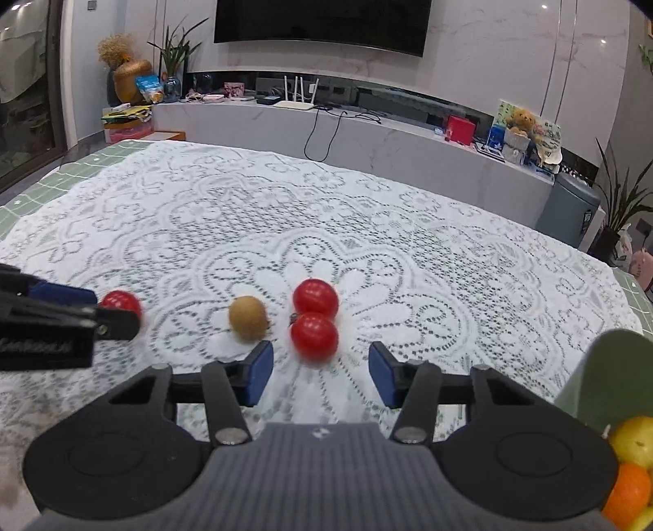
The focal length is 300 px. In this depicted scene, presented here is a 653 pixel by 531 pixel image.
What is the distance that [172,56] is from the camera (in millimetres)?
1442

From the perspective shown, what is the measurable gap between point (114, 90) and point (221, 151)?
2121mm

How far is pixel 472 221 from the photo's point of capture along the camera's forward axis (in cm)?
37.5

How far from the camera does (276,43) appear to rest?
4.454ft

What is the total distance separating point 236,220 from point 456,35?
1.565 m

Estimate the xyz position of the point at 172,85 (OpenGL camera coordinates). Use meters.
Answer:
(-0.985, 1.241, -1.551)

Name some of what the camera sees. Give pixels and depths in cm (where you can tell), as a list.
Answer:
- green container (604,380)
- kiwi (248,313): 18.6 cm

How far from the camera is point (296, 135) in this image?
1.438 m

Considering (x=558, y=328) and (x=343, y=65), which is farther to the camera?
(x=343, y=65)

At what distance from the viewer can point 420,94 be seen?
1.371m

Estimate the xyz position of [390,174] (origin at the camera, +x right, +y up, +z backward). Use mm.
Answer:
(334, 488, -1410)

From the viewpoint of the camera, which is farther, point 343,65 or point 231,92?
point 231,92

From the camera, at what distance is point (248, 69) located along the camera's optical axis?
1.515m

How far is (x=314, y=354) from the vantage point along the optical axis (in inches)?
7.06

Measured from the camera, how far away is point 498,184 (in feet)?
4.088

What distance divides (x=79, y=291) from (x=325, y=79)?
5.552 feet

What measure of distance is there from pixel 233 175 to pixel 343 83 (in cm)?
140.0
